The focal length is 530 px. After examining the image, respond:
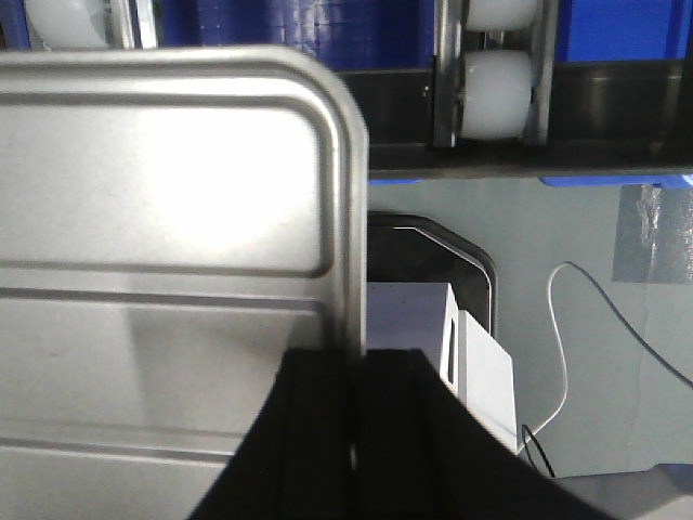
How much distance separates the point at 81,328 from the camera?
0.132 metres

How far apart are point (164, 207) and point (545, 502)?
9.1cm

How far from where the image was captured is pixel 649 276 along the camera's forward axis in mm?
946

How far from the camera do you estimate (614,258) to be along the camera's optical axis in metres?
0.885

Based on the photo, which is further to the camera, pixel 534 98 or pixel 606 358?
pixel 606 358

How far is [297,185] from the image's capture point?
0.381ft

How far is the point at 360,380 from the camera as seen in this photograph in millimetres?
102

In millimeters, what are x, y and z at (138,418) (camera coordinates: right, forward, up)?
(-54, 140, -46)

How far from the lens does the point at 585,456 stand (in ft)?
3.538

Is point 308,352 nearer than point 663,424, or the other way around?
point 308,352

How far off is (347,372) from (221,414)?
4.9cm

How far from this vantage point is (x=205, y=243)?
0.118 metres

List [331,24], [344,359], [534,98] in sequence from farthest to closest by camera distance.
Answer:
1. [331,24]
2. [534,98]
3. [344,359]

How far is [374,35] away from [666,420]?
34.46 inches

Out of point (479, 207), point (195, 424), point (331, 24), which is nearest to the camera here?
point (195, 424)

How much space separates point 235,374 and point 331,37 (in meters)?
0.535

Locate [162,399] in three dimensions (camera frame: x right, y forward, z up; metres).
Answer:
(-0.047, 0.136, -0.040)

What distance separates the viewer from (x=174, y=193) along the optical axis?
0.116 meters

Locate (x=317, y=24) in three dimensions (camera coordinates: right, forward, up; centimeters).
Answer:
(-3.3, 60.2, 24.3)

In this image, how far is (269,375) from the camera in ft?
0.426

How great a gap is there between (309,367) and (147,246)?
4.6cm

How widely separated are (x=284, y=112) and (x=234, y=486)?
0.241ft

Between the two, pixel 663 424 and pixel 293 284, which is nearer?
pixel 293 284
